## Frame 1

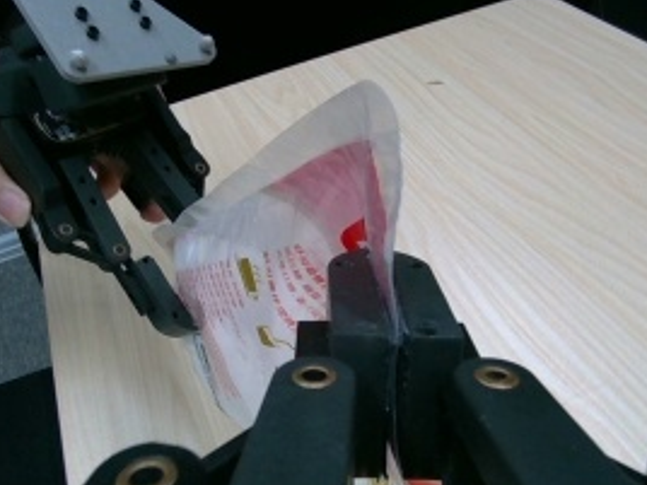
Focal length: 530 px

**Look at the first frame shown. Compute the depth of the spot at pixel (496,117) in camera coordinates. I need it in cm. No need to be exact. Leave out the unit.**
46

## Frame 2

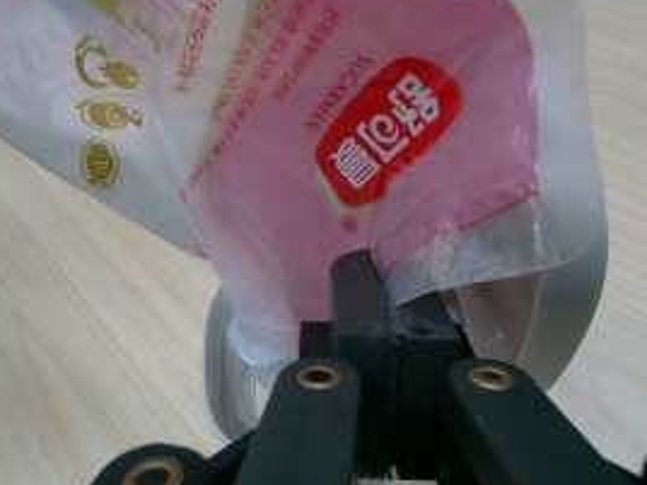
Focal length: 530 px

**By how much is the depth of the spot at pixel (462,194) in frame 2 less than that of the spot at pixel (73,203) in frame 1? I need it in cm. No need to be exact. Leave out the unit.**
13

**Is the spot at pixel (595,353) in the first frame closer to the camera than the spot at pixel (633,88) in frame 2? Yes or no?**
Yes.

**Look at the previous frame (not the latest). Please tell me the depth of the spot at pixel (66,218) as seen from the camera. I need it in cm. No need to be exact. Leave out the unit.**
22

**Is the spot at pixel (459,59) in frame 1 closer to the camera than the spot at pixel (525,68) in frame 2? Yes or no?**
No.

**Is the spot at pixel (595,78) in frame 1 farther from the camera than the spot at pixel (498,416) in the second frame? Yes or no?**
Yes.

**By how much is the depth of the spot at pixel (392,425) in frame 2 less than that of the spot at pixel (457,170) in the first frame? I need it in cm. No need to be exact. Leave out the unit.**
34

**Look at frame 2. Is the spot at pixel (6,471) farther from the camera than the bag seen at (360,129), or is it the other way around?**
spot at pixel (6,471)

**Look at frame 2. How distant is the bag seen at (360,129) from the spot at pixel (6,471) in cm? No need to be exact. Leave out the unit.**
28

